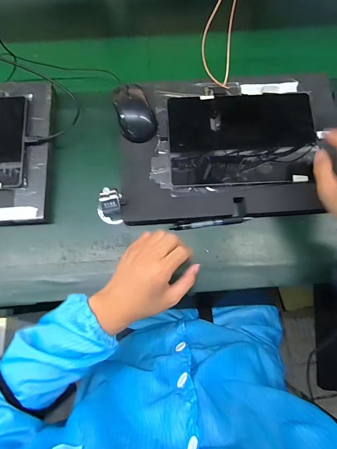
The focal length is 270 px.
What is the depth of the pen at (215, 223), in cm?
46.4
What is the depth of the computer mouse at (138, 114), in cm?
46.8
